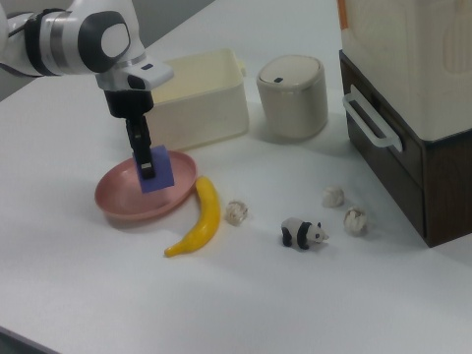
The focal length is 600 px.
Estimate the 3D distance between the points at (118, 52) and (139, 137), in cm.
16.3
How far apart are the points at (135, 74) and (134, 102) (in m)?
0.065
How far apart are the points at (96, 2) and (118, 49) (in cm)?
7.7
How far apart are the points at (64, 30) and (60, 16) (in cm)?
3.5
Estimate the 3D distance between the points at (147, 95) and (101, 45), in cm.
17.1
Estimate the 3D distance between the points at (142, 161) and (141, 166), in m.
0.033
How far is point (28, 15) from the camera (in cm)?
90.4
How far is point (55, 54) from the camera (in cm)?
86.9
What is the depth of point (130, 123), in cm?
102.1
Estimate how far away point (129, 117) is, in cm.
101.7
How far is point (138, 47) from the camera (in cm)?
99.0
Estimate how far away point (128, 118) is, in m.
1.017
